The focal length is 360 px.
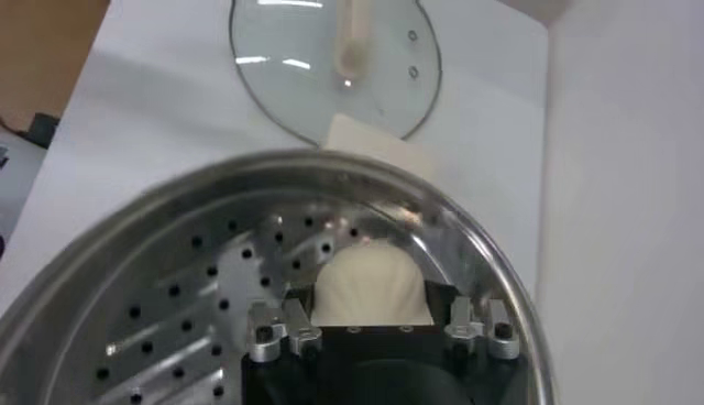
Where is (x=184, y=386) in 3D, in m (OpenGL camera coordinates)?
(-0.106, -0.110, -0.223)

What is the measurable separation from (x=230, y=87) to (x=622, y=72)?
1.648 ft

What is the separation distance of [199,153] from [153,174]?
0.168ft

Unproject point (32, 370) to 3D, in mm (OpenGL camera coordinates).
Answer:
(-160, -80, -179)

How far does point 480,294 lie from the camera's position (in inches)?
10.51

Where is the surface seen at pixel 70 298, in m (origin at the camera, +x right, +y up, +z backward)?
(-0.144, -0.045, -0.181)

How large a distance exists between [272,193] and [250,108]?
0.687 feet

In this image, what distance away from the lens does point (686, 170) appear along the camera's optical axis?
0.379 m

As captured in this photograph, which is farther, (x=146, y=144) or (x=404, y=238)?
(x=146, y=144)

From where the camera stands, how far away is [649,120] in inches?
16.77

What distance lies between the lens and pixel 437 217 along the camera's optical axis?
0.791 feet

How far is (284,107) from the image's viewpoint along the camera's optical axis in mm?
433

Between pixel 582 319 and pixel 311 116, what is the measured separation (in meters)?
0.413

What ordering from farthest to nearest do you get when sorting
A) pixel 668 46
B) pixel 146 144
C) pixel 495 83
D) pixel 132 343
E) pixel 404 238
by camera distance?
pixel 495 83 > pixel 668 46 > pixel 146 144 > pixel 404 238 > pixel 132 343

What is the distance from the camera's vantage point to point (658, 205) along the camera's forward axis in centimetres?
39.4

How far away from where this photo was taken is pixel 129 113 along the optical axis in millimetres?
381

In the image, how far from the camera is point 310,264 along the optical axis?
0.264 metres

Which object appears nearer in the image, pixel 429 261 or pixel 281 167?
pixel 281 167

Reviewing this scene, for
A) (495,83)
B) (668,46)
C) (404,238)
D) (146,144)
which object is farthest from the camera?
(495,83)

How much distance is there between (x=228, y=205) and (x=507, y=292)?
0.640 feet

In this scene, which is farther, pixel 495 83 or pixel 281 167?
pixel 495 83

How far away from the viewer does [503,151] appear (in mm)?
523

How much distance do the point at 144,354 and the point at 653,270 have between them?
47.8 cm
